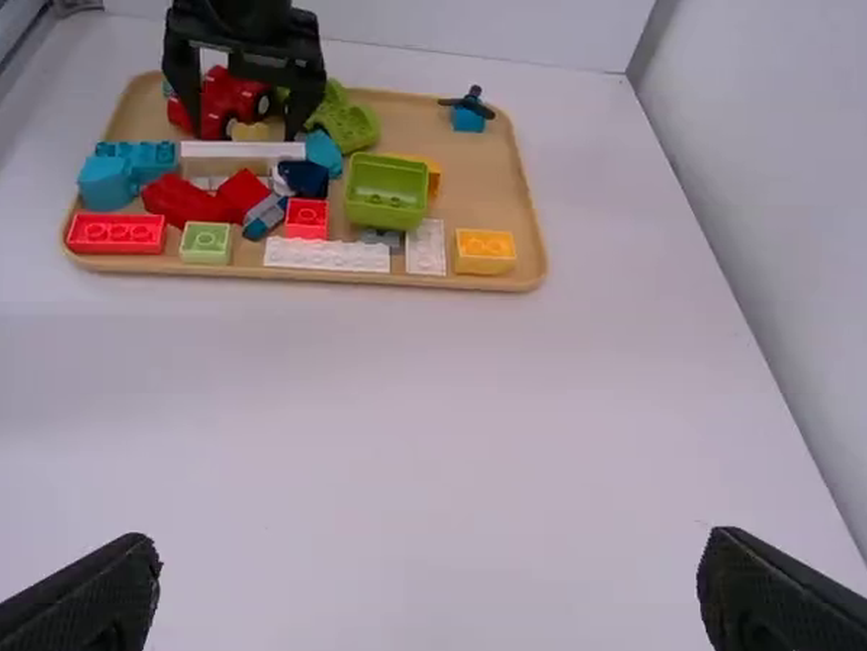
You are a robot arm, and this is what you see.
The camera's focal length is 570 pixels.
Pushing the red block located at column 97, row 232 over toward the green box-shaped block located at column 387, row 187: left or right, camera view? Right.
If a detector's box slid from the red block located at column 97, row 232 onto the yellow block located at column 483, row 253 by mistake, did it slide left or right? Right.
